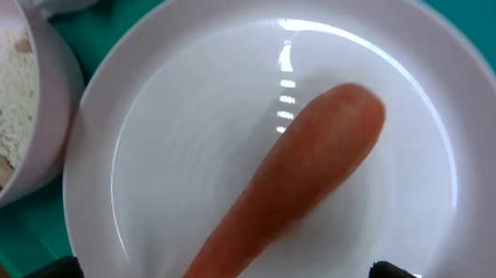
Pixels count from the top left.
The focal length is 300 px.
To centre the teal plastic serving tray at pixel (20,231) in a zoomed-in view, which direction should the image itself be dragged, right or left?
Answer:
Right.
If this photo were mirrored side-to-side, on which side of centre would the teal plastic serving tray at pixel (20,231) be: left or right?
Answer:
Right.
